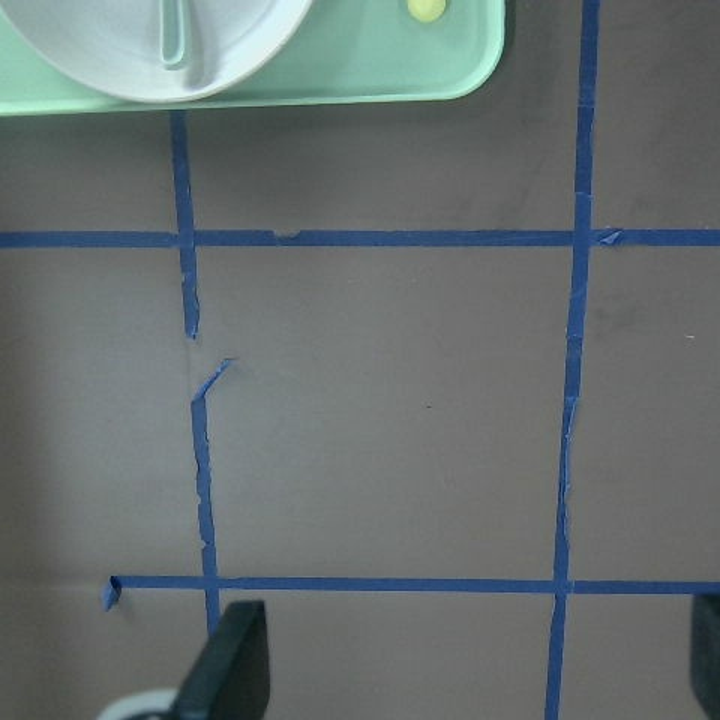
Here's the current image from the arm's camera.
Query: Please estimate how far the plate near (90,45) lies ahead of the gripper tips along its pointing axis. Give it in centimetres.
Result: 26.1 cm or so.
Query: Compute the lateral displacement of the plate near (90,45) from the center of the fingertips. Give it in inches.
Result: Approximately 8.1 in to the left.
